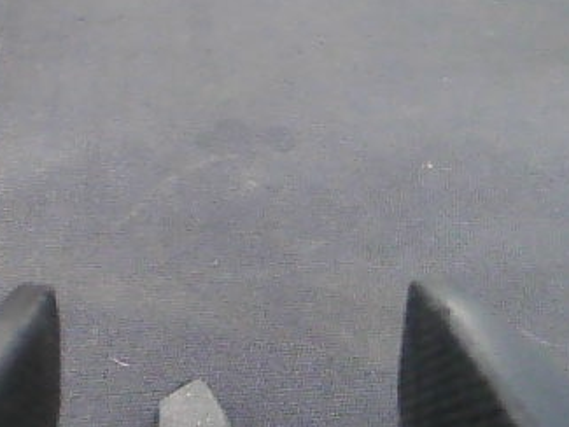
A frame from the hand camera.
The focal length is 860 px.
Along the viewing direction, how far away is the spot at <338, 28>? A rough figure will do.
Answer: Approximately 29 in.
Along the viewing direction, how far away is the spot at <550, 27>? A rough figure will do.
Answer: Approximately 30 in.
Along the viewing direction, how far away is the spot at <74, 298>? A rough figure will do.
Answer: Approximately 18 in.
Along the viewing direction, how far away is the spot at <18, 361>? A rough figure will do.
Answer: Approximately 4 in.
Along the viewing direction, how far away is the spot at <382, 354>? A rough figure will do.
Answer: Approximately 17 in.
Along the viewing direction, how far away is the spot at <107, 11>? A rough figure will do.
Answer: Approximately 29 in.
